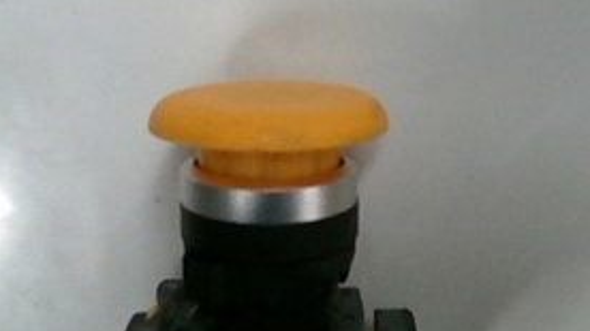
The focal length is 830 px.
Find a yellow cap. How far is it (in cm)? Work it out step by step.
Position in the image: (257, 133)
Edge pixels: (154, 133), (381, 133)
Span in the image = 381 − 154 = 227 px
Physical span ≈ 3.8 cm
Distance from the camera = focal length × physical span / span in the image = 830 × 3.8 / 227 = 13.9 cm
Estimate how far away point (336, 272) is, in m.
0.138
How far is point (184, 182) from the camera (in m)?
0.137
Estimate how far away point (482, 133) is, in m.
0.168
